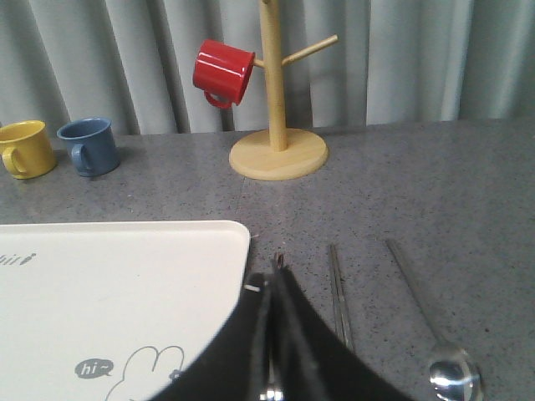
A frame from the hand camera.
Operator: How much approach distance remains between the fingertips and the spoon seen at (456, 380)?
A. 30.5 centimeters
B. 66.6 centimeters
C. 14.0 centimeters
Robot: C
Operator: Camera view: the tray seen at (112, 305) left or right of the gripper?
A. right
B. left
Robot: B
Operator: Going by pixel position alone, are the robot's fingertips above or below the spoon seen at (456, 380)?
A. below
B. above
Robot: B
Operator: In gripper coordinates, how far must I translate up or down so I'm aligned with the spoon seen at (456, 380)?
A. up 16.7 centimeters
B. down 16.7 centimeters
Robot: B
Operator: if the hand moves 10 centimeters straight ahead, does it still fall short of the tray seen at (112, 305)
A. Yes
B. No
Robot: A
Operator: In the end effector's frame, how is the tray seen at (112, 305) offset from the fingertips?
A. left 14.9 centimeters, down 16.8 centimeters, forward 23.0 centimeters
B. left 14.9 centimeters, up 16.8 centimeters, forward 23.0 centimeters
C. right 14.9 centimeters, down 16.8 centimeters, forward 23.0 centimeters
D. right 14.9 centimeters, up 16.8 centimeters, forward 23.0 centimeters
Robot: A
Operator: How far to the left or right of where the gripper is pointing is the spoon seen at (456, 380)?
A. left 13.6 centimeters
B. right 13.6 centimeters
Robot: B
